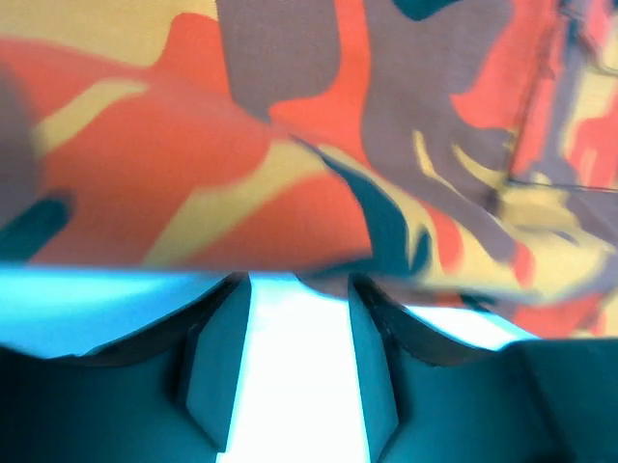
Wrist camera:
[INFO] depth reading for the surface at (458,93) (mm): 164
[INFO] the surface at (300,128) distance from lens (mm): 140
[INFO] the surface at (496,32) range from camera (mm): 162
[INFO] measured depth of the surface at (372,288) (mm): 120
